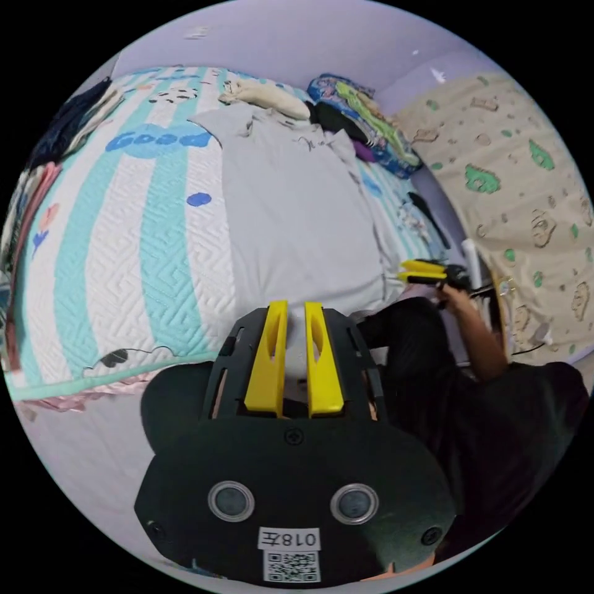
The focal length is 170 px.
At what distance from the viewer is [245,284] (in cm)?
28.6

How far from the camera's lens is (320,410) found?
6.1cm

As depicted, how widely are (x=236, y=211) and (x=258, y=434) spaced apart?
35.9 cm

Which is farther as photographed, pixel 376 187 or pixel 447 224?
pixel 447 224

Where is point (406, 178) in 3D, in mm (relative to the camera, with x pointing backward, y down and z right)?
(-1178, -1146, 993)

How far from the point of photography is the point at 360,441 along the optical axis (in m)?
0.044

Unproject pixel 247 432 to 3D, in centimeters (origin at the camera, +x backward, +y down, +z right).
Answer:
(-4.7, 4.3, -1.7)

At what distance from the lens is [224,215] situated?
290mm

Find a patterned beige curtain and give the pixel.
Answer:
(525, 204)

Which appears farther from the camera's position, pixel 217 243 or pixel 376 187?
pixel 376 187

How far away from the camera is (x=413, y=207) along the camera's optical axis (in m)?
0.890

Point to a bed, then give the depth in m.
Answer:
(154, 247), 0.213 m

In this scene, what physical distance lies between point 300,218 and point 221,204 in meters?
0.185

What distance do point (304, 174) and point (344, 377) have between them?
0.572m

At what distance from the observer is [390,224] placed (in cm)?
67.9

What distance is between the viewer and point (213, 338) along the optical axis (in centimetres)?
26.6

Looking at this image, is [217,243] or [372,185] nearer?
[217,243]

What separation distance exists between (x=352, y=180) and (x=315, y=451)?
2.643ft

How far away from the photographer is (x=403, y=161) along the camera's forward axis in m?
0.969
